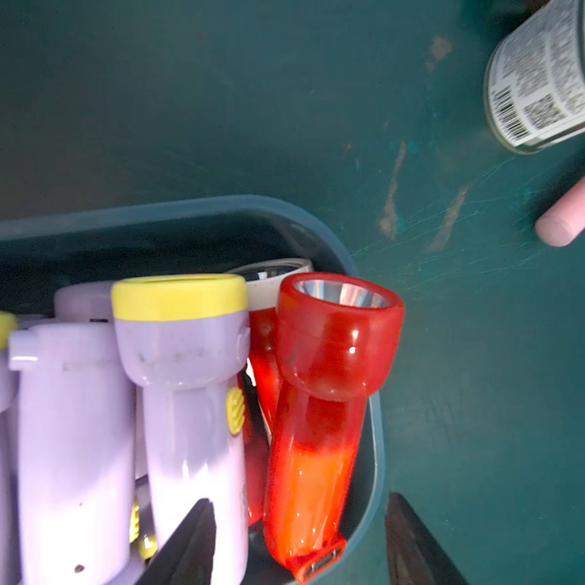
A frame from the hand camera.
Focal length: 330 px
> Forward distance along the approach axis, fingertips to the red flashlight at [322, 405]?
Along the gripper's pointing direction, the red flashlight at [322, 405] lies ahead of the fingertips by 27 millimetres.
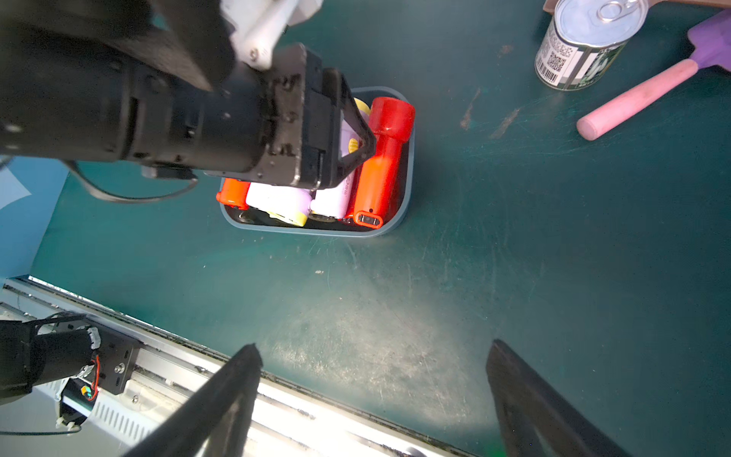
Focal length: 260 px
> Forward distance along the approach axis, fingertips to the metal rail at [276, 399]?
Along the gripper's pointing direction, the metal rail at [276, 399] lies ahead of the fingertips by 126 millimetres.
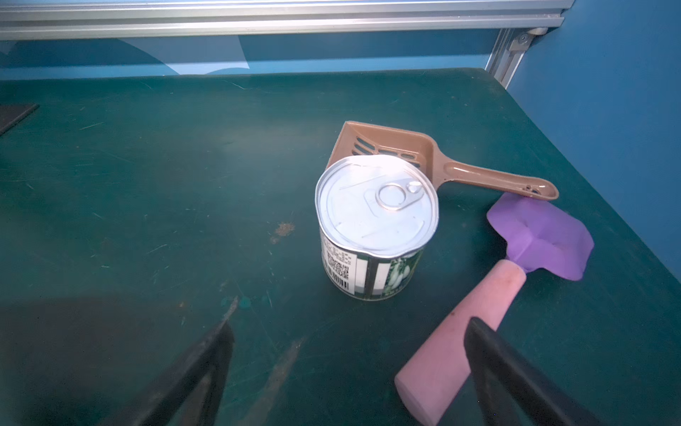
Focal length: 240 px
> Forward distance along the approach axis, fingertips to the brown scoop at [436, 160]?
Along the gripper's pointing direction, the brown scoop at [436, 160] lies ahead of the fingertips by 162 millimetres.
